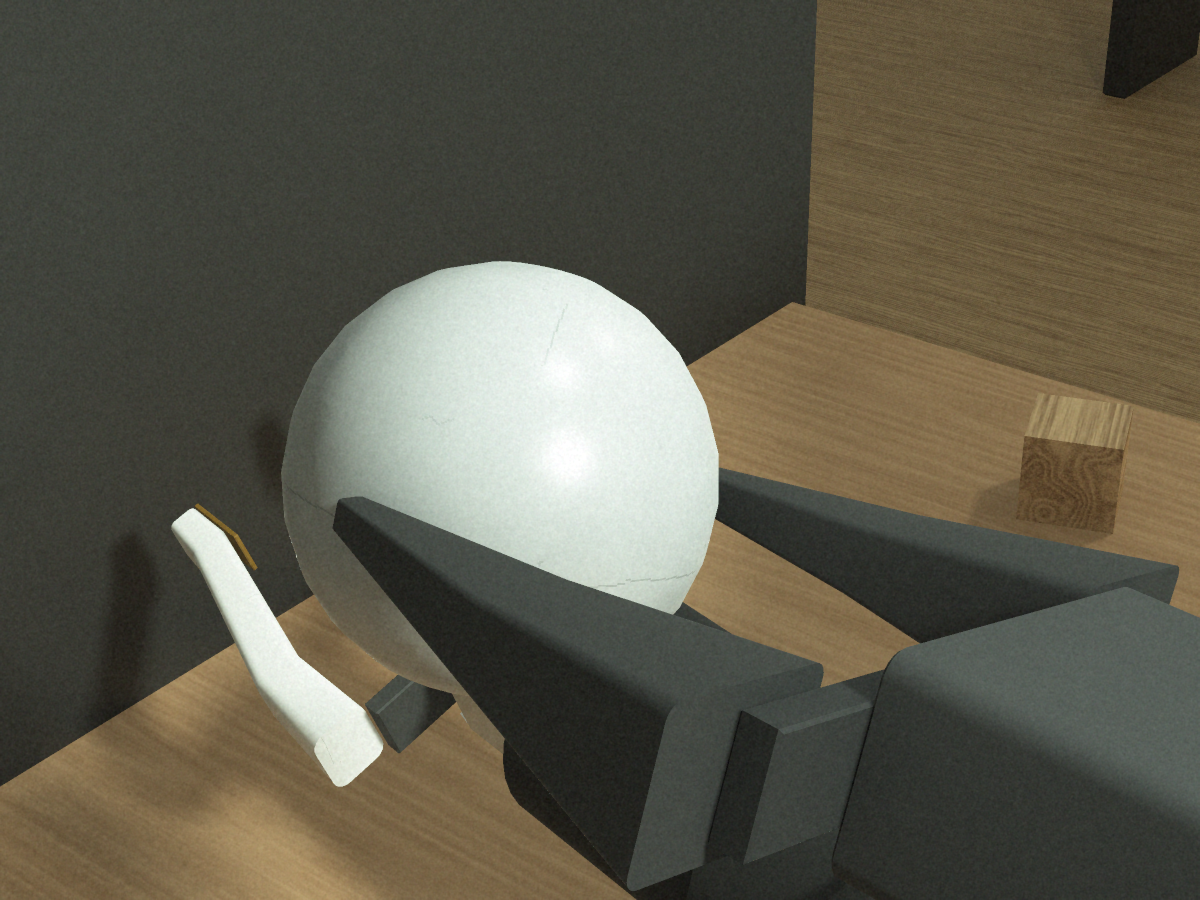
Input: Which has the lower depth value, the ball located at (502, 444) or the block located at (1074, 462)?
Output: The ball.
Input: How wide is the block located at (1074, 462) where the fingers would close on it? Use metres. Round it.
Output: About 0.04 m.
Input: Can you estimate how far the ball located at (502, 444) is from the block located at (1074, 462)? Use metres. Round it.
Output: About 0.53 m.
